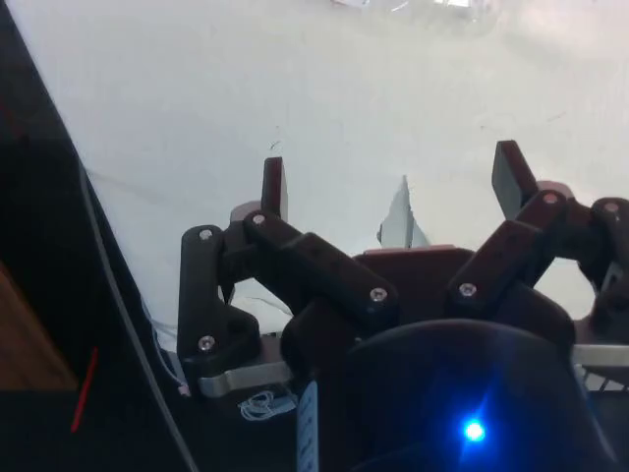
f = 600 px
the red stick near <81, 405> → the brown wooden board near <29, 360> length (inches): 5.3
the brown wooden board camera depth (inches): 43.9
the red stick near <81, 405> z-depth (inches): 46.1
